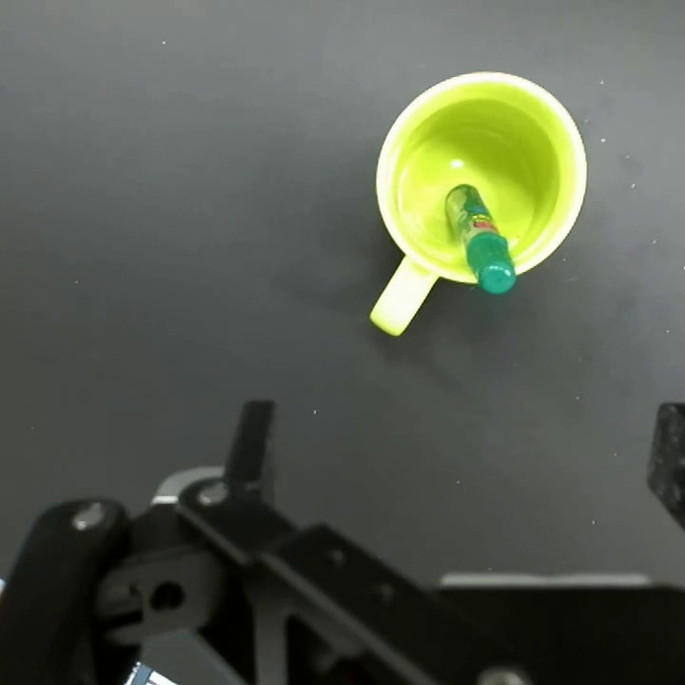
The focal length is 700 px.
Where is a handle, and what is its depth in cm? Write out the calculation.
Pixel: (403, 298)
Edge pixels: (382, 330), (421, 267)
Size in the image = sqrt((421 - 382)**2 + (330 - 267)**2) = 74 px
Physical size ~ 3.5 cm
Depth = focal length * physical size / size in the image = 700 * 3.5 / 74 = 33.1 cm
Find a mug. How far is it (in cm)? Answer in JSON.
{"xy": [520, 156], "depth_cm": 36.6}
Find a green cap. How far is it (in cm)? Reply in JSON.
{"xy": [490, 264], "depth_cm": 26.7}
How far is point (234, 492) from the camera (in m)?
0.117
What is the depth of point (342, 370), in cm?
40.7
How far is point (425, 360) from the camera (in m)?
0.401
